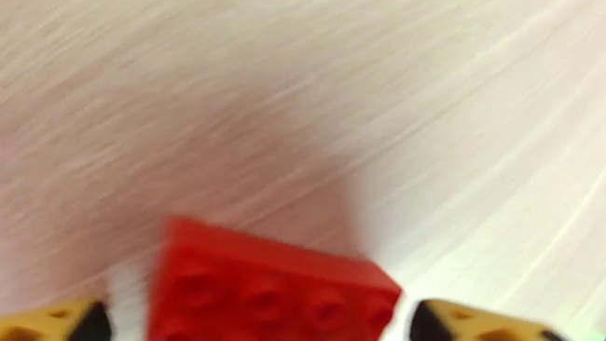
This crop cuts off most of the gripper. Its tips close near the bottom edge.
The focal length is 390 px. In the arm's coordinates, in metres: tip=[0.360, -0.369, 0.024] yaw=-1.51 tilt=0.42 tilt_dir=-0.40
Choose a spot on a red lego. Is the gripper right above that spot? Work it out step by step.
Red lego: pixel (271, 296)
Spot straight below the gripper: (265, 324)
Gap right in the picture ≈ 0.000 m
Gap up in the picture ≈ 0.013 m
Picture right, in the arm's axes = (cos(yaw), sin(yaw)) = (cos(-1.51), sin(-1.51)) = (0.061, -0.998)
Picture up, in the arm's axes = (-sin(yaw), cos(yaw)) = (0.998, 0.061)
Move = gap right · picture right + gap up · picture up = 0.000 · (0.061, -0.998) + 0.013 · (0.998, 0.061) = (0.013, 0.001) m
Target = tip + move = (0.360, -0.369) + (0.013, 0.001) = (0.373, -0.368) m
Distance to move = √(0.013² + 0.001²) = 0.013 m
Lined up (within 0.02 m)? 0.013 < 0.02, so yes
